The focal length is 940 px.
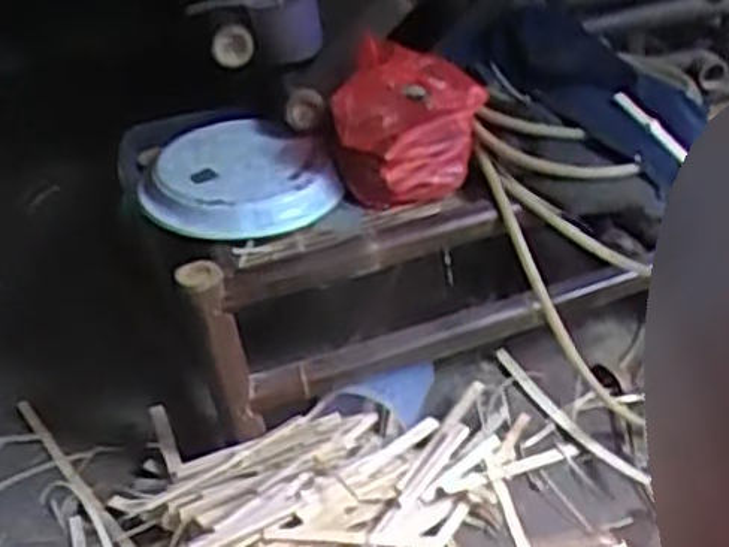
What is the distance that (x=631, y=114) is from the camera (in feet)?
5.045

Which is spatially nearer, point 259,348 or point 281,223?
point 281,223

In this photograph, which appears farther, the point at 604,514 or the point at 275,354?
the point at 275,354

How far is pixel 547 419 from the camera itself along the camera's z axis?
1701 millimetres

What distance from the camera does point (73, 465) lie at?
1.743 meters

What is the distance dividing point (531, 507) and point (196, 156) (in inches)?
32.00

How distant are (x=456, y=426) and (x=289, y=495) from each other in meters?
0.329

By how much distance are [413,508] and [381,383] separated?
0.747 feet

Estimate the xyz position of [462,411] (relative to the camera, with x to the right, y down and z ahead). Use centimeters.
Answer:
(17.7, 24.9, 169.5)

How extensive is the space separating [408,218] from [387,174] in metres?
0.081

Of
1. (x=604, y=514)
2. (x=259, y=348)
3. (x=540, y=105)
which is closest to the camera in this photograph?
(x=604, y=514)

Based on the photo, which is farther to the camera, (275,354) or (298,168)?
(275,354)

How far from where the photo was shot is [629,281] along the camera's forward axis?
5.503 feet

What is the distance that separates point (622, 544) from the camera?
1.483 m

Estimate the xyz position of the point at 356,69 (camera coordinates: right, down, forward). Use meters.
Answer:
(-0.014, -0.359, 1.659)

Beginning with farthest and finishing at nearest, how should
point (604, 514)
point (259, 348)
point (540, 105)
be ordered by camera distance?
1. point (259, 348)
2. point (540, 105)
3. point (604, 514)

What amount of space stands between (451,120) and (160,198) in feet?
1.593

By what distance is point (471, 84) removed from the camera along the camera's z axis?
5.081ft

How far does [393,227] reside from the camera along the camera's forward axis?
5.014 ft

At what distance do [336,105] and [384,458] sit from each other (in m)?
0.601

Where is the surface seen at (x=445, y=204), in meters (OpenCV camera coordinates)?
(0.135, -0.115, 1.555)

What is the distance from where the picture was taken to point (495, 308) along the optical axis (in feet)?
5.396

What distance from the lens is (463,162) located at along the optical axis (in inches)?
61.45
